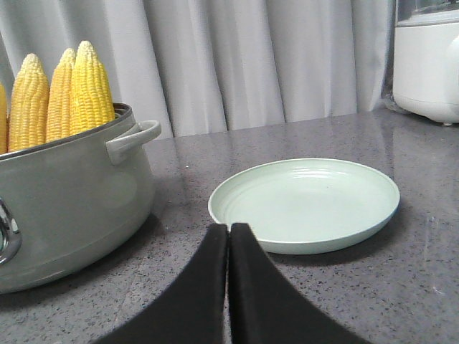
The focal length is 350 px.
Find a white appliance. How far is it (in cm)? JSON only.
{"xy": [426, 58], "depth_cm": 57.6}
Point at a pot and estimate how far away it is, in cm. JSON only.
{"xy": [64, 193], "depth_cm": 30.7}
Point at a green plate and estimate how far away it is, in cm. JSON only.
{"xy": [308, 201], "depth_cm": 40.7}
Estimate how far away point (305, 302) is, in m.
0.073
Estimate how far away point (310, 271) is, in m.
0.302
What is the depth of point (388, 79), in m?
0.730
